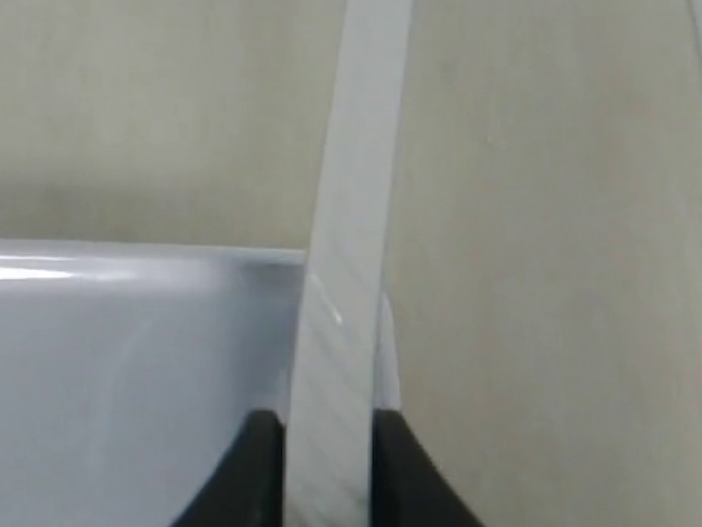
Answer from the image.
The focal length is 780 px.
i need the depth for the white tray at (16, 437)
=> 27.4 cm
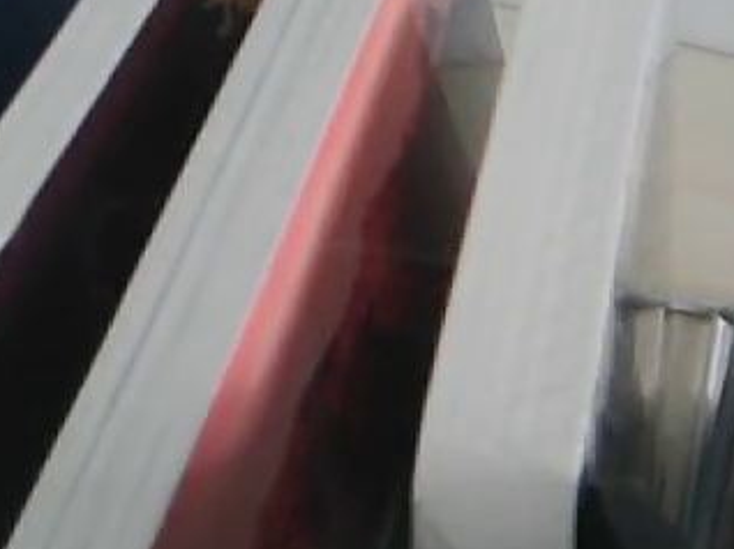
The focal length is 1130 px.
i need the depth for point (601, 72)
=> 13.0 cm
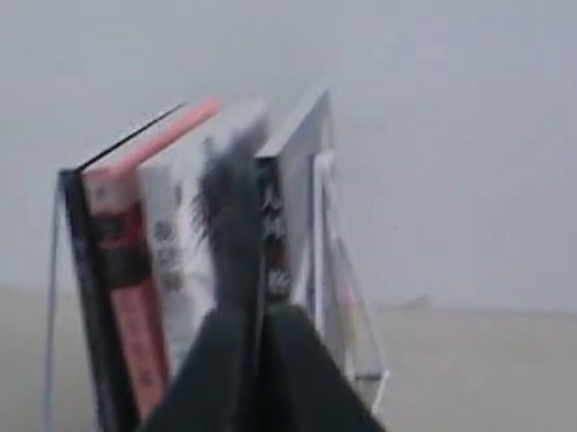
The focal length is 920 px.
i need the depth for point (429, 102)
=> 68.8 cm
